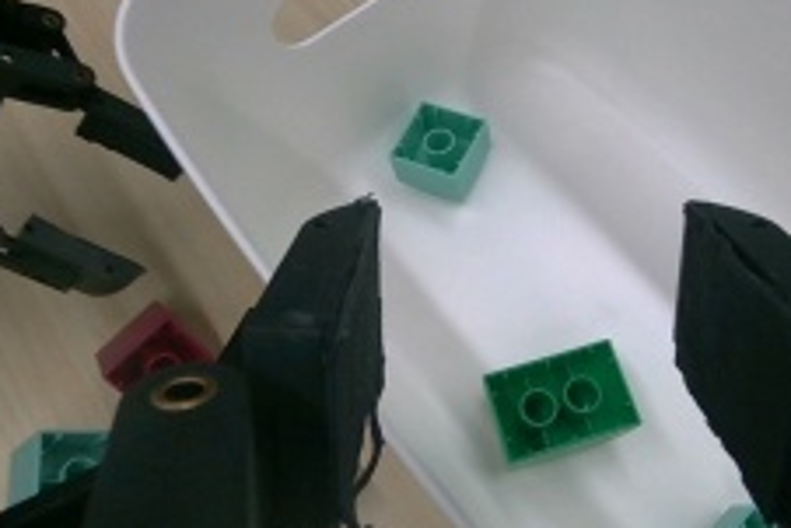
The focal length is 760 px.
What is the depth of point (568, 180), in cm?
32.9
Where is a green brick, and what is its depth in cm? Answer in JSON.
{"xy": [442, 148], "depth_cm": 32.7}
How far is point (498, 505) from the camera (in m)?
0.27
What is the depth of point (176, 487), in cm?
5.7
